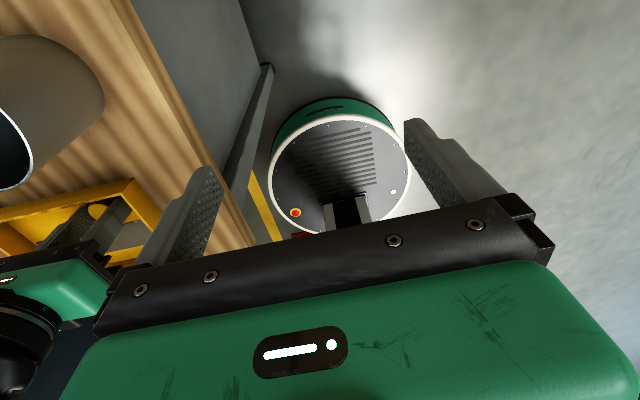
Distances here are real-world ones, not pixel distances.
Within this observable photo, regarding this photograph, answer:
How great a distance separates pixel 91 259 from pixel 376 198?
3.368ft

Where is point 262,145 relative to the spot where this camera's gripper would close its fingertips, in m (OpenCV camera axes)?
(-0.257, -0.225, 1.113)

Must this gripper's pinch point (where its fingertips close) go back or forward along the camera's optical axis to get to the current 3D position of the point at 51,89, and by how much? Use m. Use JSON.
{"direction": "forward", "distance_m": 0.037}

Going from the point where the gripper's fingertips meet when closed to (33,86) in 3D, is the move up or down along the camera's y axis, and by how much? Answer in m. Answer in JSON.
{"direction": "up", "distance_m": 0.052}

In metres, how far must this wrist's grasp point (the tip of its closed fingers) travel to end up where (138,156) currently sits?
0.230

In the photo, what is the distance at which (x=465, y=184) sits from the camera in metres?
0.101

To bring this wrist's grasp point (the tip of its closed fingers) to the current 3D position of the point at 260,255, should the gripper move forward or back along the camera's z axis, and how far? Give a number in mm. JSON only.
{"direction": "back", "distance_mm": 84}

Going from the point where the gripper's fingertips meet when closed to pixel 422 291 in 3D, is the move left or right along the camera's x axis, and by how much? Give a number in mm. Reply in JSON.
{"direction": "right", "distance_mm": 29}

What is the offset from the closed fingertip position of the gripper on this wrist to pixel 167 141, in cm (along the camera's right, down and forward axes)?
(-15.1, -3.6, 12.5)

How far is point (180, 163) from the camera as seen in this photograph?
30.5 cm

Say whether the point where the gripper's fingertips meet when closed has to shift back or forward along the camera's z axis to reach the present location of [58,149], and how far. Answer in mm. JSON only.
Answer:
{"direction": "forward", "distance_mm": 49}

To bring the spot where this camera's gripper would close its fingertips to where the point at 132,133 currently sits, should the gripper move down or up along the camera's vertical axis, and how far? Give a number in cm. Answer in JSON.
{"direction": "up", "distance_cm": 4.2}

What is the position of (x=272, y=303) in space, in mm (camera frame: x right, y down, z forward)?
(-12, 25, 68)

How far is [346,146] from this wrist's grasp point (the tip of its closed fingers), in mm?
868

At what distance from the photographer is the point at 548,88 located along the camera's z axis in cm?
120.3

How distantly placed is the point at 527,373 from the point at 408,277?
26mm

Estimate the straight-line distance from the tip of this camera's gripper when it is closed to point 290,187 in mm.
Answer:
946

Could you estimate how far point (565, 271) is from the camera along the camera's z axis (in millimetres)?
2070

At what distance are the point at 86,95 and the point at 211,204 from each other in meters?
0.182

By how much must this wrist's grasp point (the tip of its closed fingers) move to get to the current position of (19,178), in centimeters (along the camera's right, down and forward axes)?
(-21.3, 0.9, 4.1)
